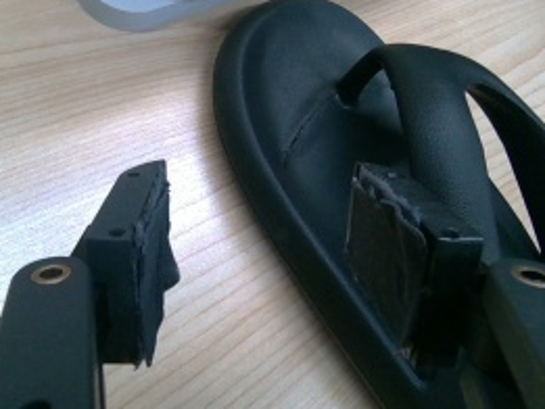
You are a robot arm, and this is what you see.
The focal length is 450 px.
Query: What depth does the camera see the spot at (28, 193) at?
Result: ~151mm
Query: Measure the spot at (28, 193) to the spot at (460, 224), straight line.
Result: ~137mm
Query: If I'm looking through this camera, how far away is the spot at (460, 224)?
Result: ~82mm
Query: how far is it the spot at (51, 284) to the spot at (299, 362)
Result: ~126mm
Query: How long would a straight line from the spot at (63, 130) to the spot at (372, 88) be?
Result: ~137mm
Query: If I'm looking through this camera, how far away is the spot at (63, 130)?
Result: ~164mm
